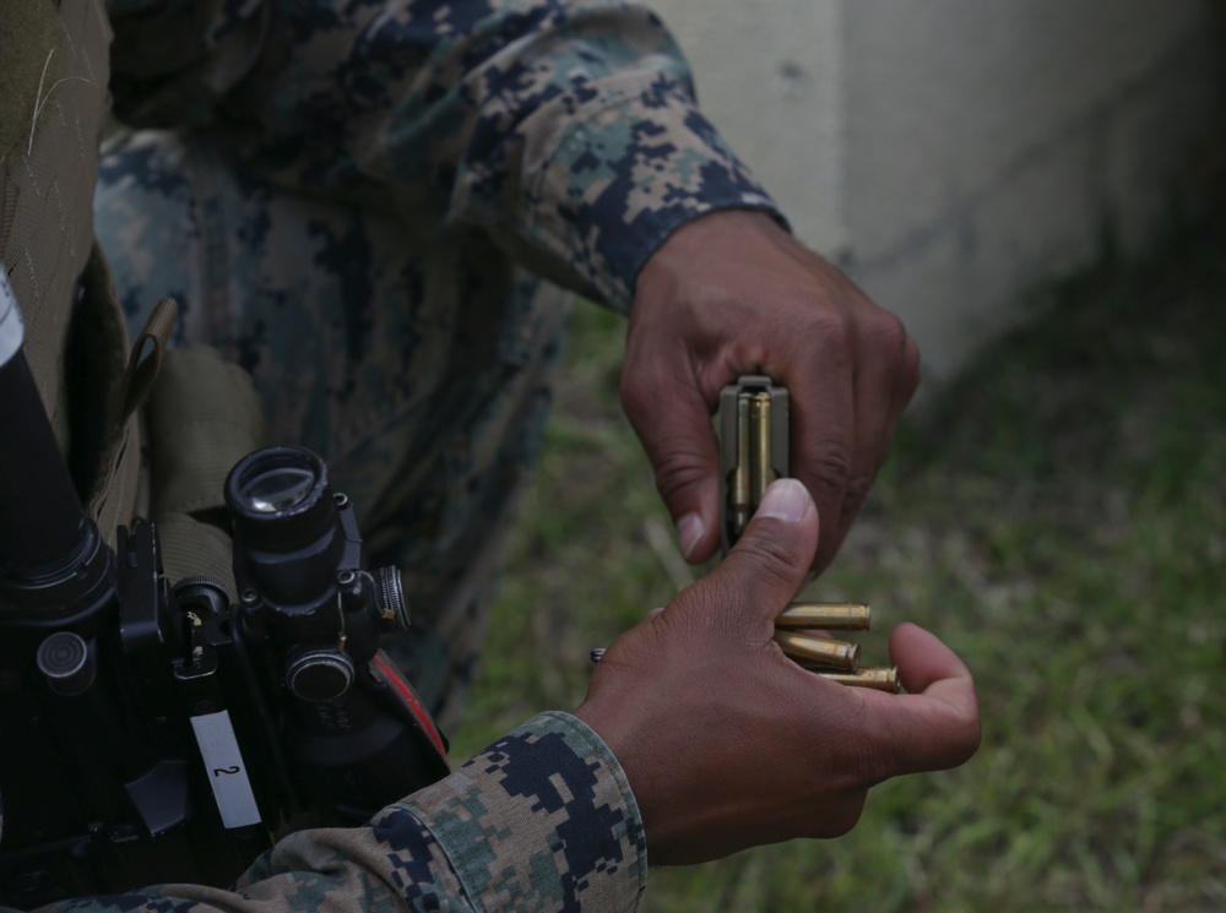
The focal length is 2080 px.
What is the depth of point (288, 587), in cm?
71.5
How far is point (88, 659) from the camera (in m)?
0.71
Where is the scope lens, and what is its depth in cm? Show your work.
Location: (277, 489)
Edges: (240, 498), (314, 479)
Size in the image = √((314 - 240)² + (498 - 479)²) = 76 px
True size ≈ 2.6 cm
Distance from the camera = focal length · true size / size in the image = 2080 · 2.6 / 76 = 71.2 cm
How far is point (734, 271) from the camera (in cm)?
88.3
